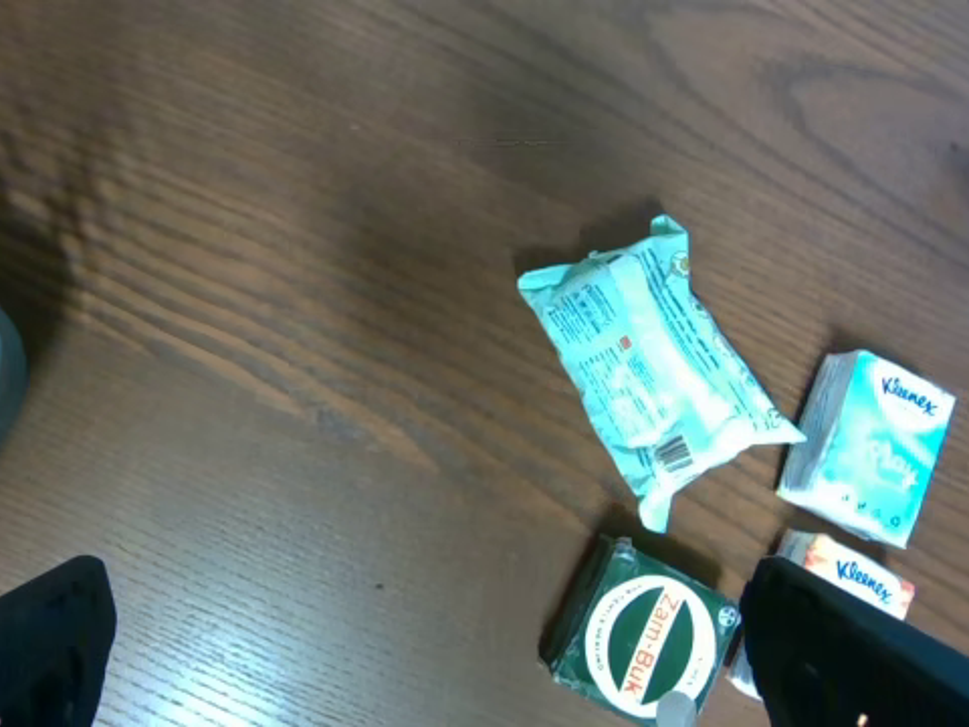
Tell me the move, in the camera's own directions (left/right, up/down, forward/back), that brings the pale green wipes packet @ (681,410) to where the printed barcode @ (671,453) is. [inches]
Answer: 0.1 inches to the left / 0.7 inches down / 0.0 inches forward
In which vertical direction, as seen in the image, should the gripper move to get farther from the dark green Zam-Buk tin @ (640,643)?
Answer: up
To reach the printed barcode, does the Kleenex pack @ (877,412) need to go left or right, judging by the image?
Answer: left
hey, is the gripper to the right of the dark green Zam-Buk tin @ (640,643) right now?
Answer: nope
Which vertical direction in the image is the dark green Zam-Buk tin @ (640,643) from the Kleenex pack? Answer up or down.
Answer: down
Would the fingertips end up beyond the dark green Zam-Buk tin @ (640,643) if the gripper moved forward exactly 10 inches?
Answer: yep
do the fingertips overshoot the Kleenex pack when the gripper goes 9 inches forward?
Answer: yep
